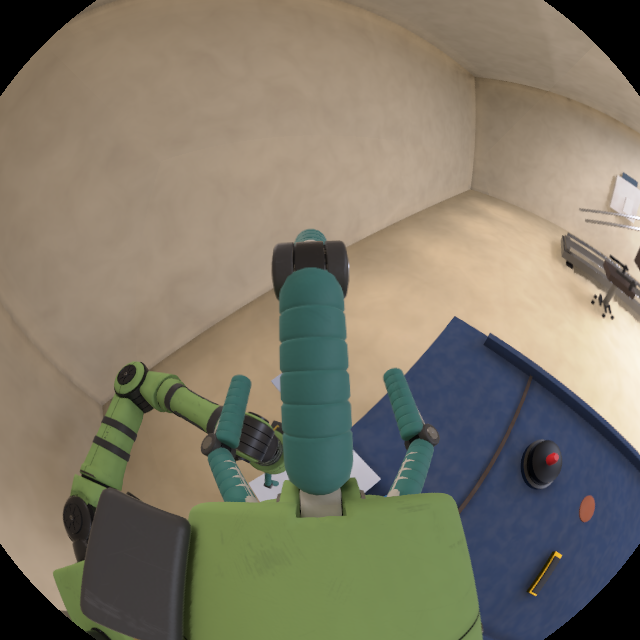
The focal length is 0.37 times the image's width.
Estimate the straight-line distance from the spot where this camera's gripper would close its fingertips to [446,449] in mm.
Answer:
673

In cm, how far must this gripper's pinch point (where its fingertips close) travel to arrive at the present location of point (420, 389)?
70.0

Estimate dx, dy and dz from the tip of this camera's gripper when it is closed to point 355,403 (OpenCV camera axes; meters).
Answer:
(0.236, 0.535, 1.337)

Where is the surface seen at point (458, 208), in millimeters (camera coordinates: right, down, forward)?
(2711, -2183, 3694)

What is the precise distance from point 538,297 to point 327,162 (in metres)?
2.778

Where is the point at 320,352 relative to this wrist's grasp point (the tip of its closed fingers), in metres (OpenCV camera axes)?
(0.003, -0.008, -0.092)

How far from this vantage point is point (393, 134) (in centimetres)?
231.9

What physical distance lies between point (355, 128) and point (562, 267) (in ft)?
11.816

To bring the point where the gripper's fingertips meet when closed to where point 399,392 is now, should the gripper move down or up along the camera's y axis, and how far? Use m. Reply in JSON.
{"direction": "down", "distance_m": 0.029}

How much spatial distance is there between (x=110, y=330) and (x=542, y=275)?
484.0cm

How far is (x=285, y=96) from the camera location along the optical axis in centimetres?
136.6

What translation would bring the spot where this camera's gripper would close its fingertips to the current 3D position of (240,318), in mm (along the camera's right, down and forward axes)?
(-769, -28, 2064)

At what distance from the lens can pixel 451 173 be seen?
12.290 ft

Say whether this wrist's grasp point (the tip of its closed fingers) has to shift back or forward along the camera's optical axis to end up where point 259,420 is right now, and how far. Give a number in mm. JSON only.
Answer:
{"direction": "forward", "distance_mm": 173}

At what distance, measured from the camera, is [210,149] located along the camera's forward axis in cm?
131.9

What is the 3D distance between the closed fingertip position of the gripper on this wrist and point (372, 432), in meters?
0.618

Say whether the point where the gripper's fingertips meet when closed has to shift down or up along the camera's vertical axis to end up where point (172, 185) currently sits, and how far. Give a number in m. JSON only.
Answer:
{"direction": "up", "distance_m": 1.003}

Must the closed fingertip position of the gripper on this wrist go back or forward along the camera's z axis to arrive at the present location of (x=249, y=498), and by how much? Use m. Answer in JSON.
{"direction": "back", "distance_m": 0.059}

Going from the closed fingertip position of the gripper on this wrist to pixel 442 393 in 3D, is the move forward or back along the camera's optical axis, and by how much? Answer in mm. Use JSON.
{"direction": "forward", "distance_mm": 549}

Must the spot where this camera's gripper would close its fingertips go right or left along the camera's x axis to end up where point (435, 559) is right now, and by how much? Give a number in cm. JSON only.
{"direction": "right", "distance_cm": 2.4}
